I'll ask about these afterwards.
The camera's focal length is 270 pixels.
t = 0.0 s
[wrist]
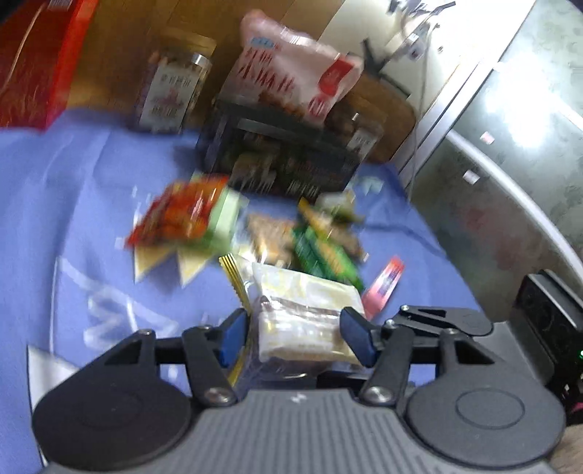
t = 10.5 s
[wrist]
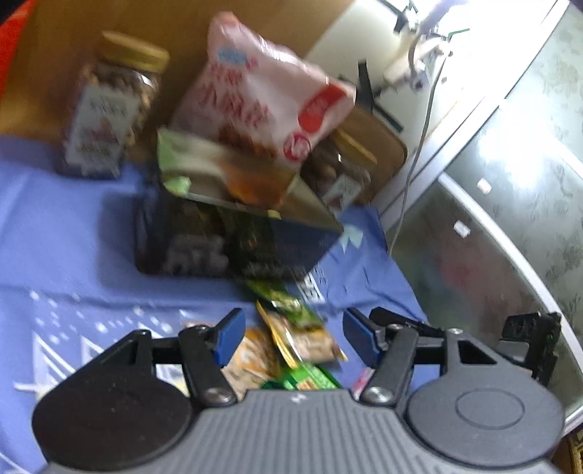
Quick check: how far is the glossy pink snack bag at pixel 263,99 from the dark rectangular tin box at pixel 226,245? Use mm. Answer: 193 mm
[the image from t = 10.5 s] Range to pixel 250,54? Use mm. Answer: 255 mm
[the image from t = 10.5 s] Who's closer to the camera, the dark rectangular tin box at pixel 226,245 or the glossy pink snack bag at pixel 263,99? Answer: the dark rectangular tin box
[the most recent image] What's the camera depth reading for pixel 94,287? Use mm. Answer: 155 mm
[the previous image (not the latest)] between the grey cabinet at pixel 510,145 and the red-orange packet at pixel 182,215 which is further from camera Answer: the grey cabinet
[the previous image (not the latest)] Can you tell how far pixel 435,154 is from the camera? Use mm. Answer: 649 mm
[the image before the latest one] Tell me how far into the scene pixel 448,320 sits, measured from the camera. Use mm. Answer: 197 mm
